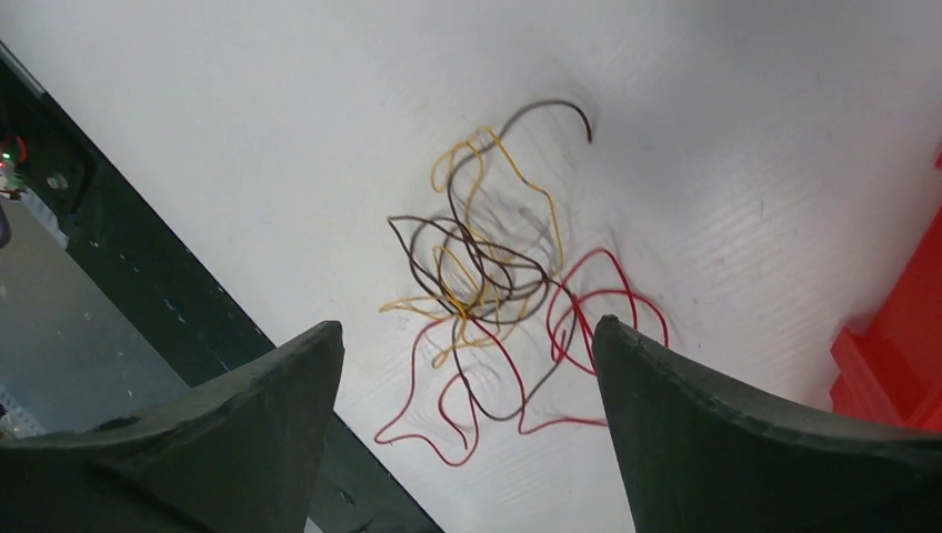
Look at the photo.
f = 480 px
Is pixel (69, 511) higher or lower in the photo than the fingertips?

lower

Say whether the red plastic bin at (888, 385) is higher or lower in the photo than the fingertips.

lower

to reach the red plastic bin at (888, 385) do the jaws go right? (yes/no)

yes

